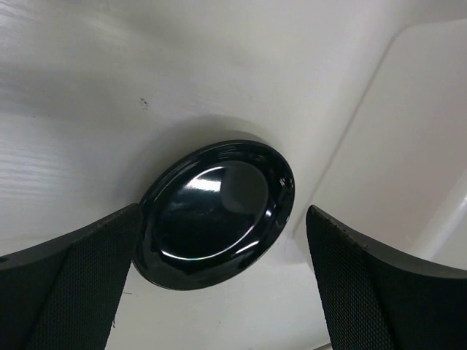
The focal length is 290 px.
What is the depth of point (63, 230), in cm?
19.3
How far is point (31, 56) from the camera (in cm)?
14.0
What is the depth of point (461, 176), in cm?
19.1
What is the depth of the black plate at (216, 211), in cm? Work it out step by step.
Actual span ≈ 14.3 cm
Edge pixels: (136, 265), (288, 164)
Span in the image = √((288 - 136)² + (265 - 164)²) = 182 px
Depth = focal length · actual span / span in the image = 290 · 14.3 / 182 = 22.8 cm
